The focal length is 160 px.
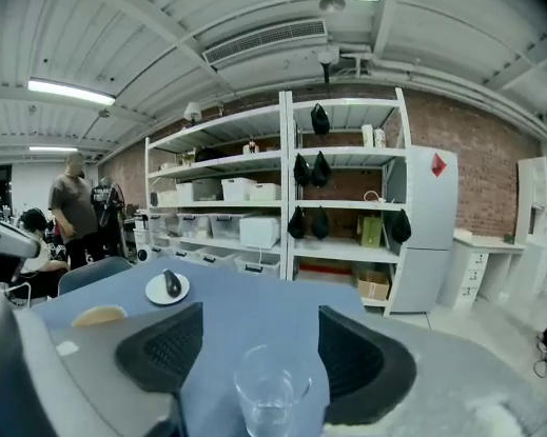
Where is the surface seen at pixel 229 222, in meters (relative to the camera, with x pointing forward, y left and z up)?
(1.542, 0.437, -0.039)

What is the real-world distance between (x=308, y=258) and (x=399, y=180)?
1.235 meters

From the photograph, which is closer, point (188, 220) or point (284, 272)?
point (284, 272)

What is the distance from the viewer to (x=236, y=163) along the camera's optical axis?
1.543 meters

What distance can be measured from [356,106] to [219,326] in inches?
64.92

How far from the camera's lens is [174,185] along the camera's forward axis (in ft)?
7.917

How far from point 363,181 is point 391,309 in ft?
4.344

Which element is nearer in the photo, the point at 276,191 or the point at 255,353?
the point at 255,353

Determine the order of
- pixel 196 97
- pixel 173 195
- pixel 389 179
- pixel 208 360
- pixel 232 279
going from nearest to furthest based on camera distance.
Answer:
1. pixel 208 360
2. pixel 232 279
3. pixel 389 179
4. pixel 173 195
5. pixel 196 97

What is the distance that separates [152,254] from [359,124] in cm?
302.8

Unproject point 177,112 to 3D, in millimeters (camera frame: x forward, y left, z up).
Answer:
(2183, 1570, 1840)

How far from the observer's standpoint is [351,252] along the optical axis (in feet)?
4.199

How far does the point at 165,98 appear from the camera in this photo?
203.1 centimetres

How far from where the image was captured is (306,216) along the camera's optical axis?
5.994 feet

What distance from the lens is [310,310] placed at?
1.086ft

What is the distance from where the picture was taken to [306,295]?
39.1 cm

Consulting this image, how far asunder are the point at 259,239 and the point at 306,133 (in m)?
1.342

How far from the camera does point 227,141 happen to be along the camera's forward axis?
201.5 centimetres

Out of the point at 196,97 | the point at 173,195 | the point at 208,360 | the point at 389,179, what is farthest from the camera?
the point at 196,97

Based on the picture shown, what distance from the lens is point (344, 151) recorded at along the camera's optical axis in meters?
1.152

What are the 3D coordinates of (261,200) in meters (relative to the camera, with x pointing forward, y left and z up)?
(1.398, 0.100, 0.158)

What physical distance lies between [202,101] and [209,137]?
81.5 centimetres

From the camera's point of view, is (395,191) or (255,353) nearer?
(255,353)
